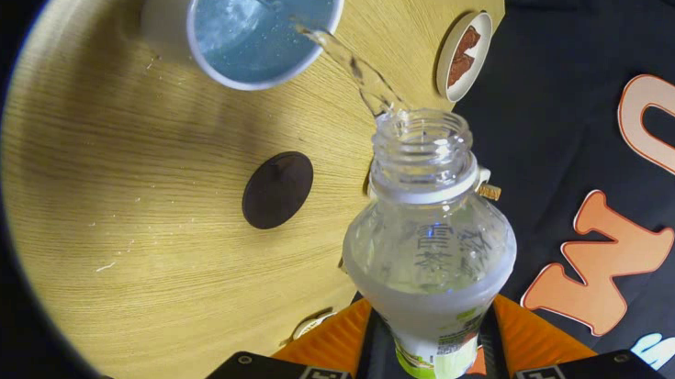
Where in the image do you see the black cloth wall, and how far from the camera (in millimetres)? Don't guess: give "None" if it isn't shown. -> 622,59, 462 mm
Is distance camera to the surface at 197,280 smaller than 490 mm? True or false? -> true
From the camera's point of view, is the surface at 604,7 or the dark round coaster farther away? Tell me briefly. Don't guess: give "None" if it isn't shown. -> It would be the surface at 604,7.
